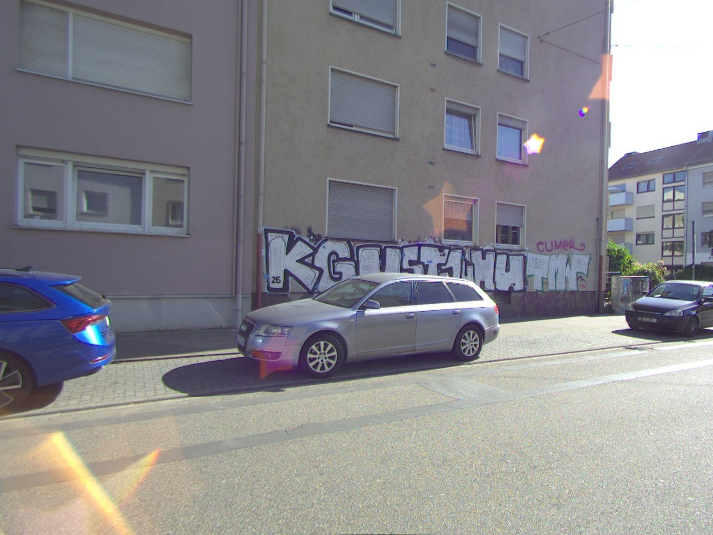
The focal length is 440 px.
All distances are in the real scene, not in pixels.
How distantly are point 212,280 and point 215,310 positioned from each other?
66 centimetres

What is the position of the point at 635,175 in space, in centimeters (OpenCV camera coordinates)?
(3090, -975, 4680)

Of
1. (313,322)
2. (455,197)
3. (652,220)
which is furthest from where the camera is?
(652,220)

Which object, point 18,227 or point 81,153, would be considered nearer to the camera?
point 18,227

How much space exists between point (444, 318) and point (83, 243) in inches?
279

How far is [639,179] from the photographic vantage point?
46.8m

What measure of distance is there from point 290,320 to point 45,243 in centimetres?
554

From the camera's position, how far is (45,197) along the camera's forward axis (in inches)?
488

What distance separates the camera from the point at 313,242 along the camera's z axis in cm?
1107

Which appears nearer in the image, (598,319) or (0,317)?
(0,317)

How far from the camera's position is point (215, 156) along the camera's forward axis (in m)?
9.97

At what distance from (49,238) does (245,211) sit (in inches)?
145

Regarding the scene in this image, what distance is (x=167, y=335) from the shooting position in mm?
8876

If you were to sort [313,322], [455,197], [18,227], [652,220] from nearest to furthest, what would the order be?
[313,322]
[18,227]
[455,197]
[652,220]

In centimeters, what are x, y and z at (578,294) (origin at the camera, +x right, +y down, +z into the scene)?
(825, 98, 1582)

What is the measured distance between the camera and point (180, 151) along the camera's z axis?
382 inches

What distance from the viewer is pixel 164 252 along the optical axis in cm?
954

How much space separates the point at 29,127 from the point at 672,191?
55336 millimetres

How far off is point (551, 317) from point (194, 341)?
10.5 meters

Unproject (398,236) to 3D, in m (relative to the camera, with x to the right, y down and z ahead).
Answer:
(1.20, -0.82, 12.25)

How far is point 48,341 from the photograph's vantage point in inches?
198

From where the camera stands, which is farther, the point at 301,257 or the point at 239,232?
the point at 301,257

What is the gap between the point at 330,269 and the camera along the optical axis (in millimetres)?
11316
